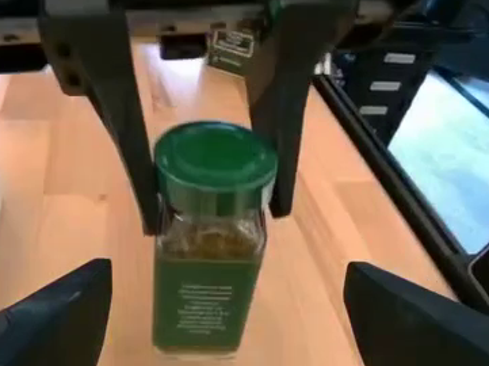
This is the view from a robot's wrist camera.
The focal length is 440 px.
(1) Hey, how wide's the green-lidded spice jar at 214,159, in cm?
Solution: 4.1 cm
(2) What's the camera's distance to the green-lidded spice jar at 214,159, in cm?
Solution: 15.4 cm
